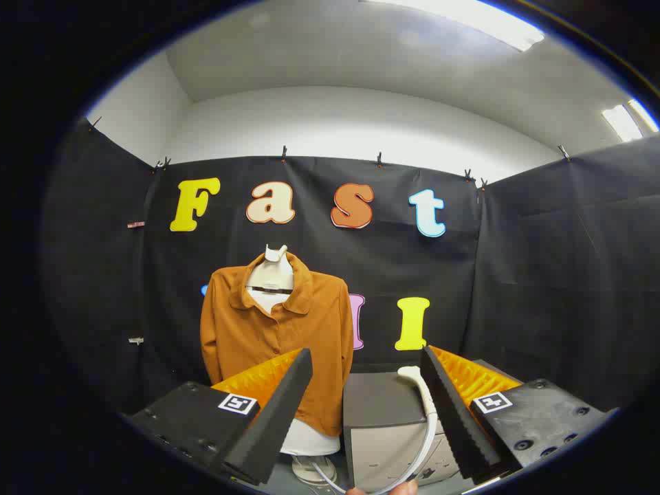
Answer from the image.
**Point to the white dress form, then give the depth in inches.**
<273, 275>, 23.5 in

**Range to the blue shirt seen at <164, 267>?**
not in frame

**Range to the point at <337, 109>?**
47.5 in

